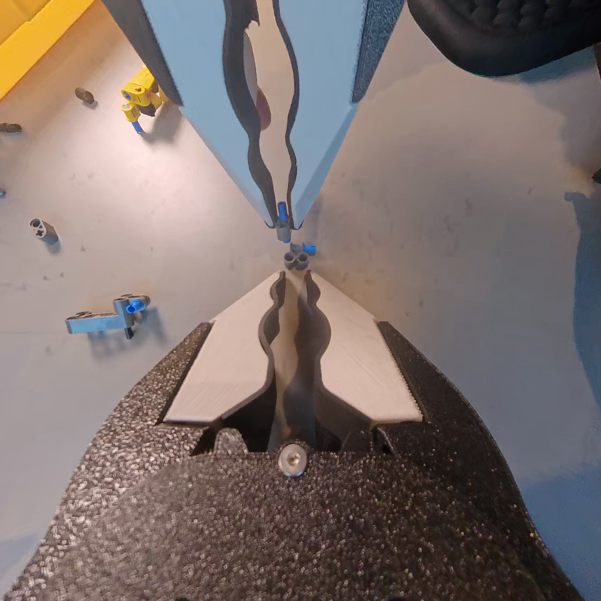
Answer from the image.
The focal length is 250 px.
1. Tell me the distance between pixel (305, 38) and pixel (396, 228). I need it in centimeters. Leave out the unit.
11.1
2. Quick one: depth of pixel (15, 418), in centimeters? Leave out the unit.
13.7
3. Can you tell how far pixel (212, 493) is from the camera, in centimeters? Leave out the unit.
4.7
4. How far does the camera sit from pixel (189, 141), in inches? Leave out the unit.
7.1
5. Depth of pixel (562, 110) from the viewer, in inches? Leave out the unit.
7.2
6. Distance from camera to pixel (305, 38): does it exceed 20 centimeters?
no
